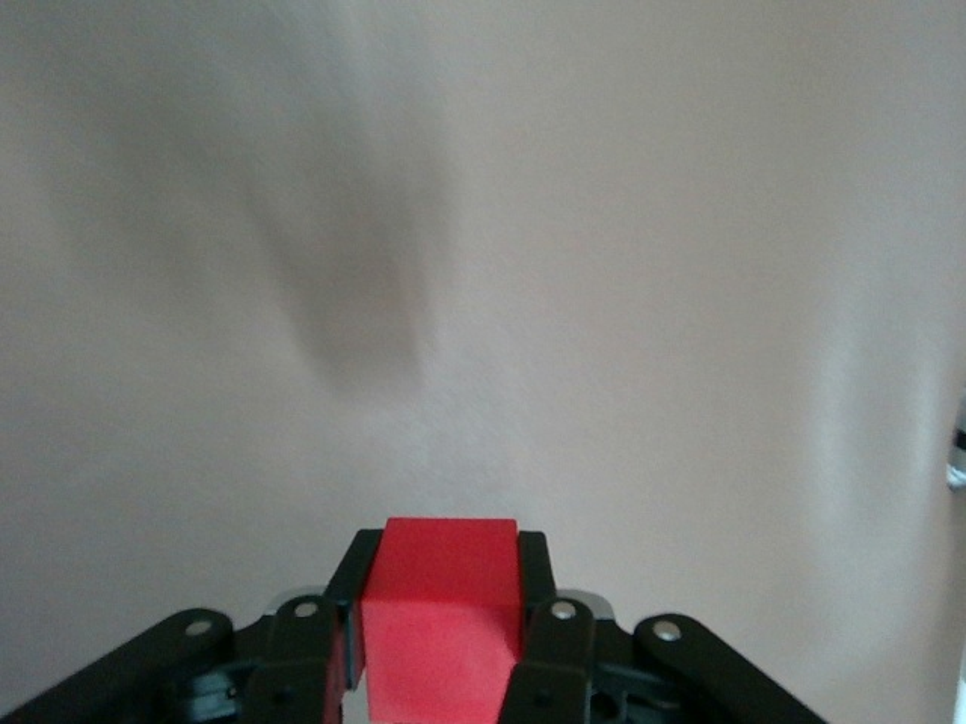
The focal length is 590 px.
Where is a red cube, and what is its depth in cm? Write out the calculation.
Pixel: (441, 599)
Edge pixels: (363, 621), (519, 621)
Apparent size = 519 - 363 = 156 px
Real size ≈ 3.3 cm
Distance = focal length × real size / apparent size = 590 × 3.3 / 156 = 12.5 cm
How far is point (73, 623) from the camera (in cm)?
23.9
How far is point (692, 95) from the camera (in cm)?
22.0
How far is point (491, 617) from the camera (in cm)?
12.4
